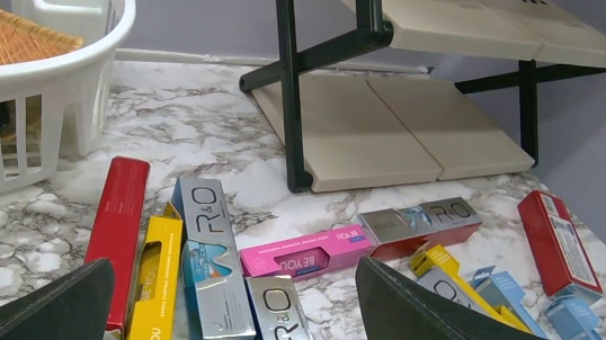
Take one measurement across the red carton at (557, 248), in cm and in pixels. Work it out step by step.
Actual size ≈ 6.3 cm
Opposite edges: (535, 258), (579, 239)
Size in pixels = sqrt((579 - 535)^2 + (258 - 239)^2) = 48 px
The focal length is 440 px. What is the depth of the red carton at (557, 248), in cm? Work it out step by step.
Distance from the camera = focal length * actual size / size in pixels = 440 * 6.3 / 48 = 57.8 cm
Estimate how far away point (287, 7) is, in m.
0.551
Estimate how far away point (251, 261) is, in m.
0.431
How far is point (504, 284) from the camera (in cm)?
52.0
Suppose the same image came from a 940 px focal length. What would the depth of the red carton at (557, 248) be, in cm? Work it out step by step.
Distance from the camera = focal length * actual size / size in pixels = 940 * 6.3 / 48 = 123.4 cm
